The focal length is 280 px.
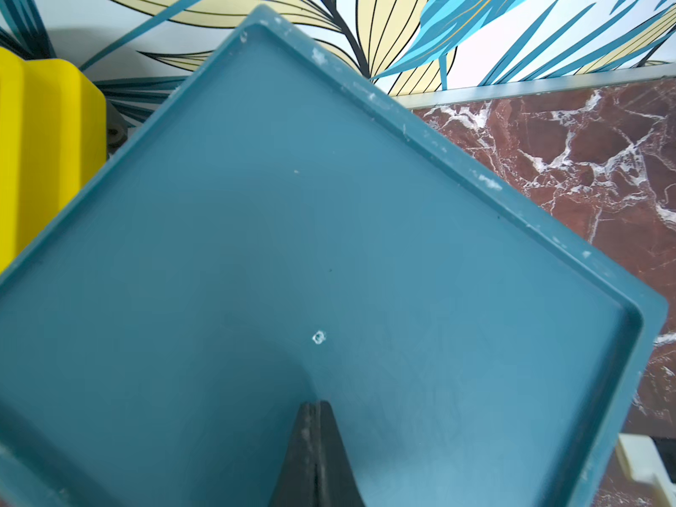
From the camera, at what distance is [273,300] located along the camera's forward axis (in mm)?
109

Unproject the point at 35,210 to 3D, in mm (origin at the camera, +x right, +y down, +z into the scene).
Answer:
(-170, -23, 144)

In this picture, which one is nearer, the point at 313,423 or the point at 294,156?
the point at 313,423

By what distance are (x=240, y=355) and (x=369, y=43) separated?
0.349m

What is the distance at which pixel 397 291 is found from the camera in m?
0.117

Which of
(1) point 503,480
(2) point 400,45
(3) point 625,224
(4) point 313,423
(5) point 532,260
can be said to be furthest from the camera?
(3) point 625,224

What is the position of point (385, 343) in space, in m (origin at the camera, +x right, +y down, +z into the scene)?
(0.018, 0.032, 0.111)

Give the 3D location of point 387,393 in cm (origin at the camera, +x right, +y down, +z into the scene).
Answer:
(1.8, 4.8, 10.7)

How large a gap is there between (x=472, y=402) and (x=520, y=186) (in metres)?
0.365

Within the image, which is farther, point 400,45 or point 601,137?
point 601,137

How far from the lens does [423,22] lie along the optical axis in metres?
0.318

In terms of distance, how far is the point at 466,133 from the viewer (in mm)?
397

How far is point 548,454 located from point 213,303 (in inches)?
5.26

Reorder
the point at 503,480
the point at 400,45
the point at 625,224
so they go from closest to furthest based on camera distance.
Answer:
the point at 503,480 < the point at 400,45 < the point at 625,224

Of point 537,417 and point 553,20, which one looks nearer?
point 537,417

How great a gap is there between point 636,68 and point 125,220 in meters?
0.708

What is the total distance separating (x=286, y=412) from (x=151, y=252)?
77 millimetres

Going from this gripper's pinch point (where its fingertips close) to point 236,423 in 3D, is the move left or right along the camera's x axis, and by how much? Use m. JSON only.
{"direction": "left", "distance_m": 0.027}

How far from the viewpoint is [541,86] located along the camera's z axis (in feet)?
1.460

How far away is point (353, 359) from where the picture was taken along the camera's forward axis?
10.8cm

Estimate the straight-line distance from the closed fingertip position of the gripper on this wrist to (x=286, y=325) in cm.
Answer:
3.0

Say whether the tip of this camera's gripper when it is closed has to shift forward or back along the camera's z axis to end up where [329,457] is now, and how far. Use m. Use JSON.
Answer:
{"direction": "back", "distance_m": 0.026}

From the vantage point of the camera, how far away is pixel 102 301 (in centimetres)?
9.9

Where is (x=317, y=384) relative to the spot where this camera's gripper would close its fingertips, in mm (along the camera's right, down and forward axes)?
(0, -5, 9)

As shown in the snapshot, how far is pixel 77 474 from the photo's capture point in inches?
3.43

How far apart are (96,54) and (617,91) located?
0.671m

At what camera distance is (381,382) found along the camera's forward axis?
10.7 centimetres
